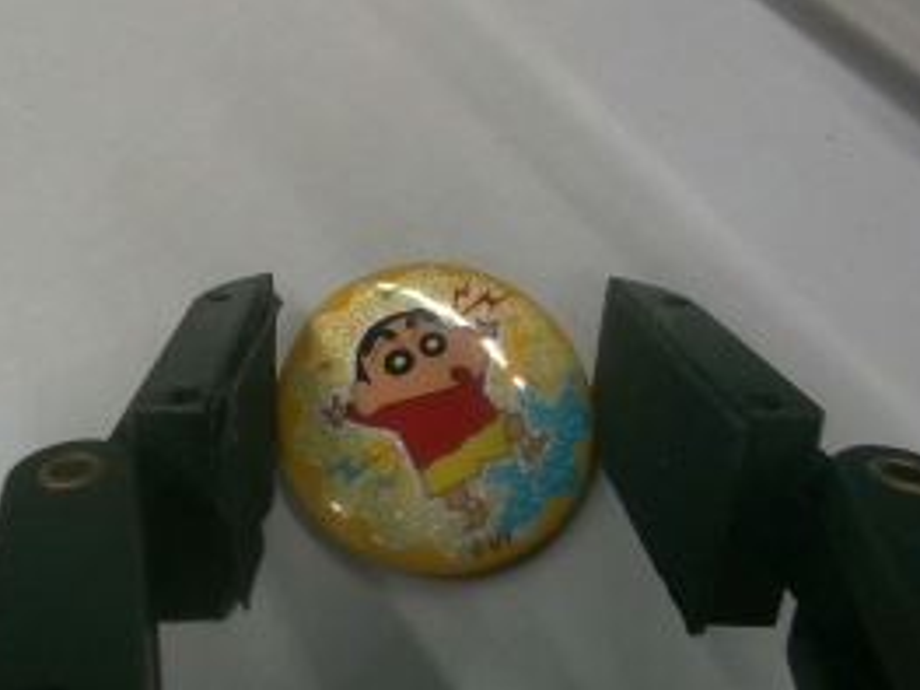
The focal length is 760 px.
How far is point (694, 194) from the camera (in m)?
0.130
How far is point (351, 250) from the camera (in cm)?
12.2
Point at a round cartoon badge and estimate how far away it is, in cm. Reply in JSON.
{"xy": [432, 376], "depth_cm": 8.9}
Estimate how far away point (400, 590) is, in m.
0.094
